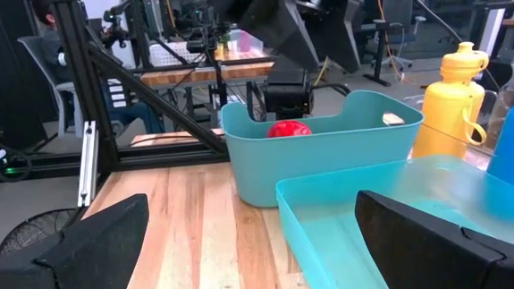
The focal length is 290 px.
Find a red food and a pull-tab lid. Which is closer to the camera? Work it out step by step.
Red food: pixel (285, 128), depth ≈ 45.6 cm
Pull-tab lid: pixel (467, 62), depth ≈ 38.5 cm
Compare the depths: 38.5 < 45.6
Answer: pull-tab lid
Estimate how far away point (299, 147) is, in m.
0.36
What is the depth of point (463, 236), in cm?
6.9
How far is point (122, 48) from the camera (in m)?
1.66
